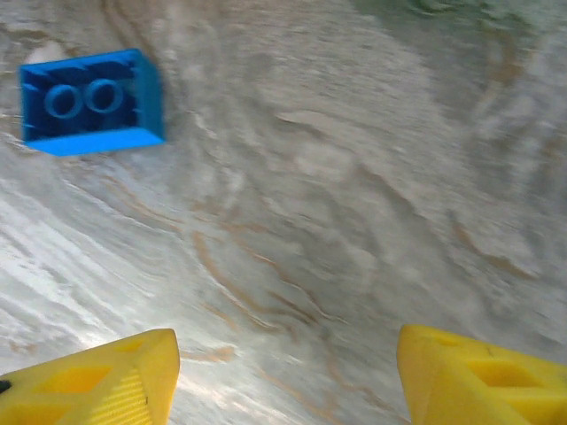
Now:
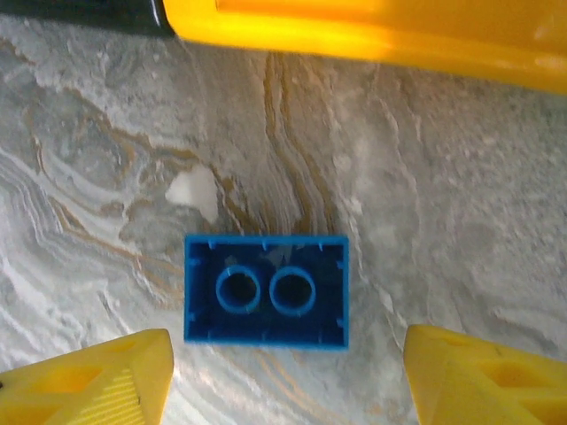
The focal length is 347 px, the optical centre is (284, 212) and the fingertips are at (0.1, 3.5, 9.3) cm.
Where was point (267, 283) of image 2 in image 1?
[82, 93]
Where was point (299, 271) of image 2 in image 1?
[107, 81]
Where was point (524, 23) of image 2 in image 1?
out of view
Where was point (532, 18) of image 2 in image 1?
out of view
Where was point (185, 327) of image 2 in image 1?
[24, 133]
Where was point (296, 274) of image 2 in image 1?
[106, 83]
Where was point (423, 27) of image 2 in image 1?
out of view
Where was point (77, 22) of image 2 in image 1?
out of view
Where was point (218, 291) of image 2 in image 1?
[47, 105]
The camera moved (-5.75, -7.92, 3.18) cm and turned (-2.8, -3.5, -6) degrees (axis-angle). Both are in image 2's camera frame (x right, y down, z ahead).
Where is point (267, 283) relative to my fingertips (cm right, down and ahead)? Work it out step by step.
Same point in image 1: (82, 93)
Lens distortion: small
Corrected for the turn = (82, 93) rotated by (2.8, 3.5, 6) degrees = (120, 59)
Disparity in y = 59 − 283 = -224 px
Pixels from centre = 59 − 212 = -153 px
Depth = (focal length × move down − pixels from centre × move ahead) / disparity = (347 × (-7.92) − (-153) × 3.18) / (-224) = (-2748.24 − (-486.54)) / (-224) = -2261.7 / (-224) = 10.1 cm
Right of the camera = (x − centre x) × depth / focal length = (267 − 284) × 10.1 / 347 = -0.5 cm
Down from the camera = (y − centre y) × depth / focal length = (283 − 212) × 10.1 / 347 = 2.1 cm
Offset = (right, down, depth) − fingertips = (-0.5, 2.1, 10.1) − (0.1, 3.5, 9.3) = (-0.6, -1.4, 0.8) cm
Would closing now pinch that exact spot? maybe
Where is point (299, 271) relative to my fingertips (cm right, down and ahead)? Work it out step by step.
Same point in image 1: (107, 81)
Lens distortion: small
Corrected for the turn = (107, 81) rotated by (2.8, 3.5, 6) degrees = (145, 48)
Disparity in y = 48 − 271 = -223 px
Pixels from centre = 48 − 212 = -164 px
Depth = (focal length × move down − pixels from centre × move ahead) / disparity = (347 × (-7.92) − (-164) × 3.18) / (-223) = (-2748.24 − (-521.52)) / (-223) = -2226.72 / (-223) = 10.0 cm
Right of the camera = (x − centre x) × depth / focal length = (299 − 284) × 10.0 / 347 = 0.4 cm
Down from the camera = (y − centre y) × depth / focal length = (271 − 212) × 10.0 / 347 = 1.7 cm
Offset = (right, down, depth) − fingertips = (0.4, 1.7, 10.0) − (0.1, 3.5, 9.3) = (0.3, -1.8, 0.7) cm
Would closing now pinch that exact spot? maybe
